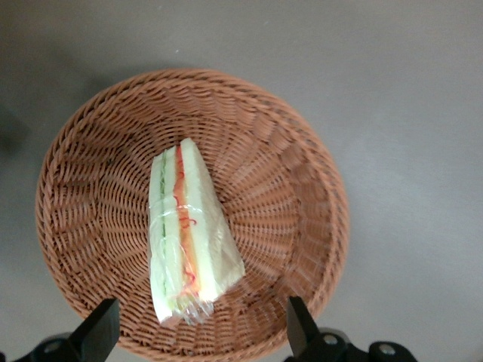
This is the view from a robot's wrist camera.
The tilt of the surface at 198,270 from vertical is 47 degrees.
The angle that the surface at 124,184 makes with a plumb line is 85 degrees.
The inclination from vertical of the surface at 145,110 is 29 degrees.
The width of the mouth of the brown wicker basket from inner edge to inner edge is 26.9cm.
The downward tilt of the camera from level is 78 degrees.
